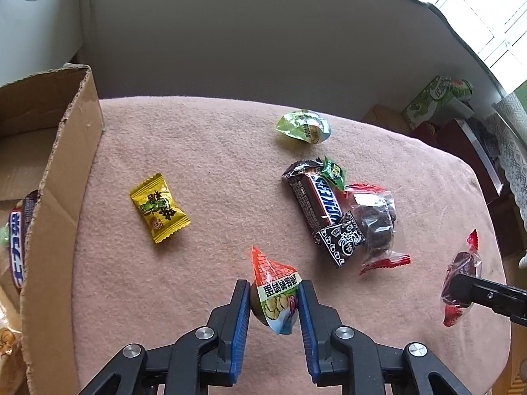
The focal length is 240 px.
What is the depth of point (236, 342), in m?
0.08
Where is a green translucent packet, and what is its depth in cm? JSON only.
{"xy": [305, 126], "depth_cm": 20.5}
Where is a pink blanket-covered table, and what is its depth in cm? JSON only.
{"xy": [208, 152], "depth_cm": 18.5}
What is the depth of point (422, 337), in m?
0.19
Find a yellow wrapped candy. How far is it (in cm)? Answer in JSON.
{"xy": [159, 209], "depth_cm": 14.7}
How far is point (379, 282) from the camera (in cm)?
19.4
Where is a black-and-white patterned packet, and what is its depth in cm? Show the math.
Location: (340, 241)
Opposite edges: (334, 224), (353, 253)
Span in the image = √((353 − 334)² + (253 − 224)²) = 35 px
Physical span ≈ 2.5 cm
Depth = focal length × physical span ÷ span in the image = 240 × 2.5 ÷ 35 = 17.1 cm
